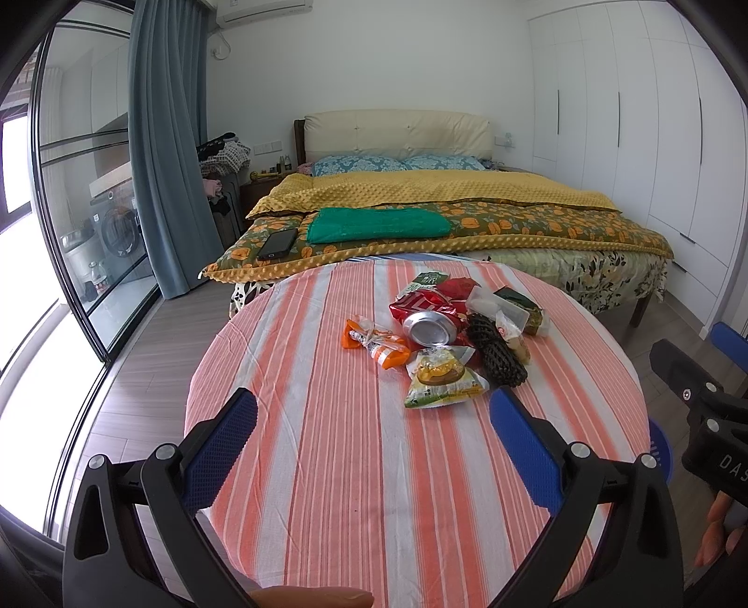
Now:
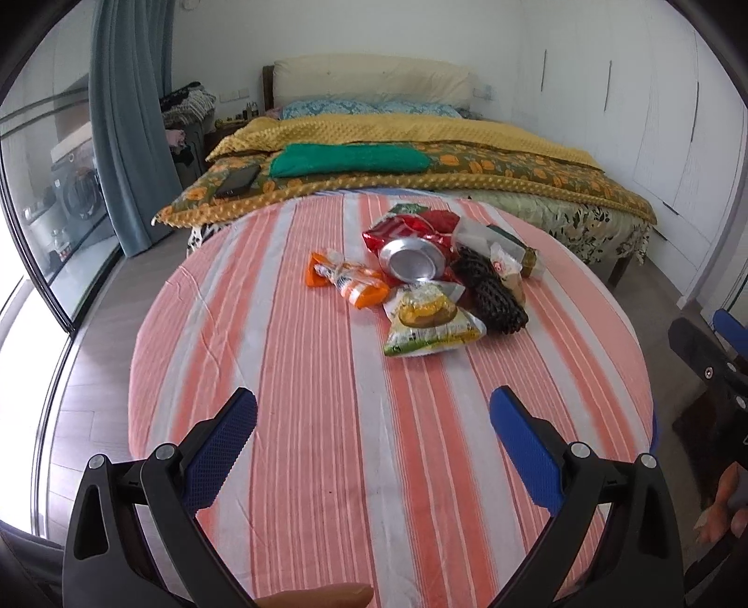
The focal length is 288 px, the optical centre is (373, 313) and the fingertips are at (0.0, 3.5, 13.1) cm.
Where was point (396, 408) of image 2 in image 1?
[412, 449]
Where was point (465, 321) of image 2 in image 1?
[471, 379]
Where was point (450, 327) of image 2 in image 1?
[458, 385]
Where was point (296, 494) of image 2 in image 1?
[328, 512]
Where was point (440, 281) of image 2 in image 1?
[452, 346]
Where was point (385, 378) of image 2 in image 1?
[405, 425]
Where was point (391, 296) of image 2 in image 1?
[412, 359]
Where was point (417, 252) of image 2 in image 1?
[433, 323]
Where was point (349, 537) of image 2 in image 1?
[368, 546]
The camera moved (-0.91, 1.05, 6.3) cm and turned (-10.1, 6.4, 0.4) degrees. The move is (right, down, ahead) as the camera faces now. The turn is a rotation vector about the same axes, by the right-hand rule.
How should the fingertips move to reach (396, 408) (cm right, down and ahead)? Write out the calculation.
Match in image 1: (412, 449)
Lens distortion: too large to triangulate
Estimated depth ≈ 22.3 cm
Right of the camera ≈ 1.9 cm
Down from the camera ≈ 7.7 cm
From the fingertips = (right, down, depth) - fingertips = (1.9, 7.7, 22.3) - (0.0, 3.5, 13.1) = (1.9, 4.2, 9.2) cm
Between the fingers? no
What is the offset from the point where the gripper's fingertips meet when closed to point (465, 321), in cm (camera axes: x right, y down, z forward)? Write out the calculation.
Match in image 1: (471, 379)
Lens distortion: too large to triangulate
Estimated depth ≈ 24.1 cm
Right of the camera ≈ 8.0 cm
Down from the camera ≈ 0.6 cm
From the fingertips = (right, down, depth) - fingertips = (8.0, 0.6, 24.1) - (0.0, 3.5, 13.1) = (8.0, -2.9, 11.0) cm
Between the fingers? no
